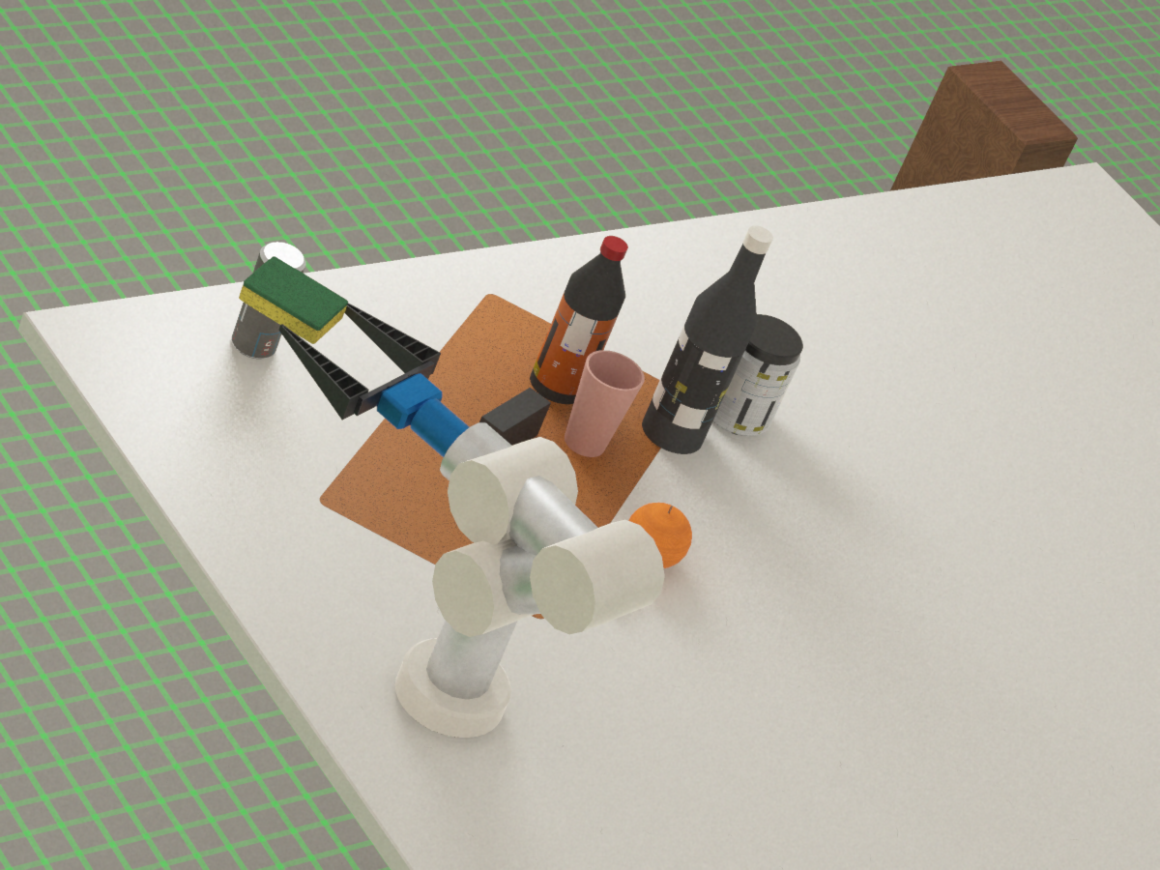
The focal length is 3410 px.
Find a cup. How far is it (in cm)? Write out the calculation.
Pixel: (601, 401)
Edges: (586, 455), (620, 354)
Size in the image = √((620 - 586)² + (455 - 354)²) = 107 px
Physical size ≈ 12.3 cm
Distance from the camera = focal length × physical size / size in the image = 3410 × 12.3 / 107 = 392.0 cm
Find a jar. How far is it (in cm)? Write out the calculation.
Pixel: (761, 378)
Edges: (739, 434), (785, 322)
Size in the image = √((785 - 739)² + (434 - 322)²) = 121 px
Physical size ≈ 14.3 cm
Distance from the camera = focal length × physical size / size in the image = 3410 × 14.3 / 121 = 403.0 cm
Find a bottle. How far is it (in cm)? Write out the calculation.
Pixel: (708, 353)
Edges: (684, 325), (743, 352)
Size in the image = √((743 - 684)² + (352 - 325)²) = 65 px
Physical size ≈ 7.4 cm
Distance from the camera = focal length × physical size / size in the image = 3410 × 7.4 / 65 = 388.2 cm
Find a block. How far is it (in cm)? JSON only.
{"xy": [518, 417], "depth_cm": 385.8}
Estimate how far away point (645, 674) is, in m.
3.67
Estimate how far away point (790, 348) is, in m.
4.00
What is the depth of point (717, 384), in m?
3.93
